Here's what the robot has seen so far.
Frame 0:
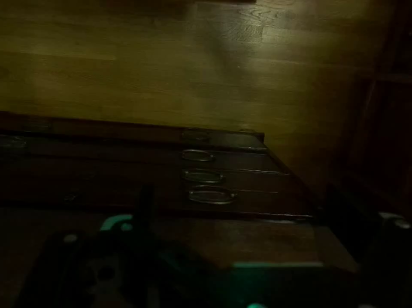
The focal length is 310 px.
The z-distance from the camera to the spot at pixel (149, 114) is 1.29 meters.
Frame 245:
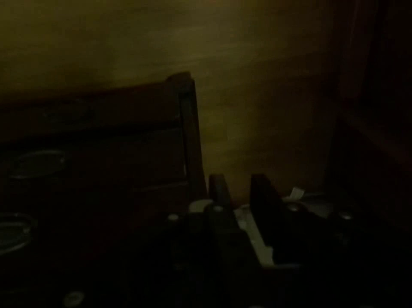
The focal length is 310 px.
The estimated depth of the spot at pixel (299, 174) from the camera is 1.11 meters.
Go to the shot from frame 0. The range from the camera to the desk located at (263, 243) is 0.53 meters.
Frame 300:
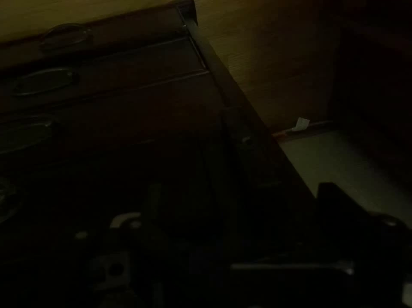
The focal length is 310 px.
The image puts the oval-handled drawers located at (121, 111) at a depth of 0.34 meters.
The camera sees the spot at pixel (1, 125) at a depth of 0.35 meters.
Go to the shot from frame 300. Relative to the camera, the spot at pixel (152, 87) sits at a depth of 0.39 meters.
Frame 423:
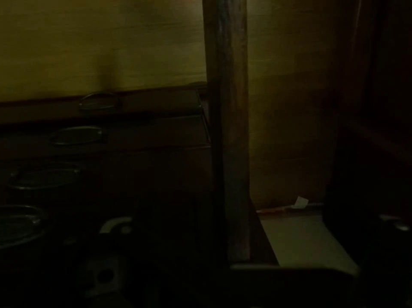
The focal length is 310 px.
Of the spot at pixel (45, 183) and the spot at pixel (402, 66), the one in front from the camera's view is the spot at pixel (45, 183).
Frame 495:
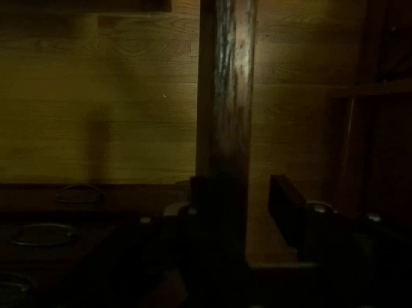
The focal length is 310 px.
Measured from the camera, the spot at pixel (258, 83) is 0.93 meters away.
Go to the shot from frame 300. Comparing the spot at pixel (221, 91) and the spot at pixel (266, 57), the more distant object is the spot at pixel (266, 57).
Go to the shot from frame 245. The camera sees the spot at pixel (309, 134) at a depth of 1.04 meters.
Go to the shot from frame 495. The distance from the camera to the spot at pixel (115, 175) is 0.92 meters.
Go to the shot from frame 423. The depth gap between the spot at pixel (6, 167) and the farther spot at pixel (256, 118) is 0.60 meters.
